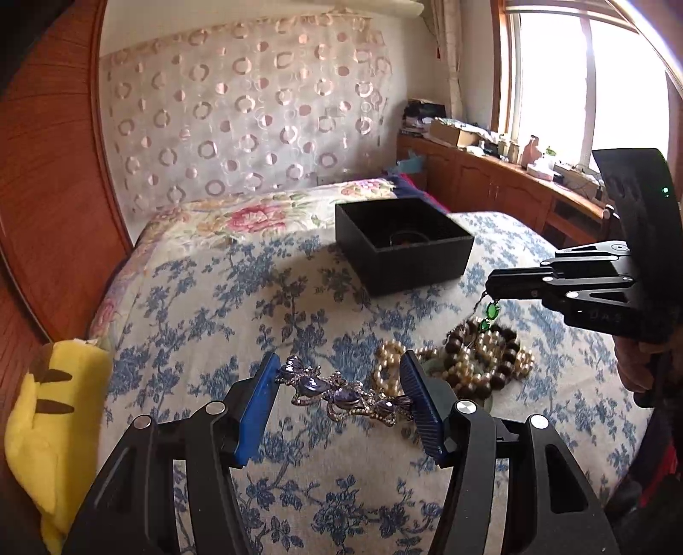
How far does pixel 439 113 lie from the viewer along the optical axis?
172.2cm

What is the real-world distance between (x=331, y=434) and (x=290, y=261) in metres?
0.219

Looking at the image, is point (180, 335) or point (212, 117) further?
point (212, 117)

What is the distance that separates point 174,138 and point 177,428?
2136 mm

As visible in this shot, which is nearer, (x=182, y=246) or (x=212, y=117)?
(x=182, y=246)

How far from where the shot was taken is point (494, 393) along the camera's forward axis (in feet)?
0.592

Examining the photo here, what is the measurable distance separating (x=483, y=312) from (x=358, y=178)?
2.126 m

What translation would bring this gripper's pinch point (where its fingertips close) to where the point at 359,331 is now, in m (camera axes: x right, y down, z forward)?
(0.017, 0.002, 0.108)

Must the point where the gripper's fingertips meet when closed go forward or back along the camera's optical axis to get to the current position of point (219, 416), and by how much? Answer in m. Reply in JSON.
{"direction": "back", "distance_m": 0.061}

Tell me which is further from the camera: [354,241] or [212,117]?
[212,117]

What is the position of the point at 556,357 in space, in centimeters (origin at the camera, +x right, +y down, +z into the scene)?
(22.3, 6.9, 19.8)

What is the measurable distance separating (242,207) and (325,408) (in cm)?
124.6

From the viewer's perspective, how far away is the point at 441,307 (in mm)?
261

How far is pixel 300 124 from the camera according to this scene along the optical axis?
5.664 ft

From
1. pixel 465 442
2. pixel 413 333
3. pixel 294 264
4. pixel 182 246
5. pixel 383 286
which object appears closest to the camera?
pixel 465 442

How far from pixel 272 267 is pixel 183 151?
1905 mm

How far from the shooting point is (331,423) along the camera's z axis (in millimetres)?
170

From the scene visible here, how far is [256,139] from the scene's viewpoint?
5.505ft

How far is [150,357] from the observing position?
204 mm

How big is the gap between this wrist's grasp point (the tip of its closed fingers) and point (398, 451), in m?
0.088

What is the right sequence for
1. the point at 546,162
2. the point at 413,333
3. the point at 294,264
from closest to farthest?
the point at 413,333, the point at 294,264, the point at 546,162

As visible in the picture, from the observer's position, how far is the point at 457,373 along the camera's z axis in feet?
0.595

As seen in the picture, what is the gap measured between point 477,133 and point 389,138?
0.820m

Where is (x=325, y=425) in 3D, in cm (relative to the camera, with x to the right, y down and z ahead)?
(-1.1, 9.6, 16.9)

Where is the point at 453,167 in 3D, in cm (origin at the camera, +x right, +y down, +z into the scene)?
(77.9, -85.7, 156.3)

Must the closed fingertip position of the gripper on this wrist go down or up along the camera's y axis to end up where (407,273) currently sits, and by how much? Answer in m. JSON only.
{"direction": "up", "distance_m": 0.052}

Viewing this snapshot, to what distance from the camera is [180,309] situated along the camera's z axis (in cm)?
25.8
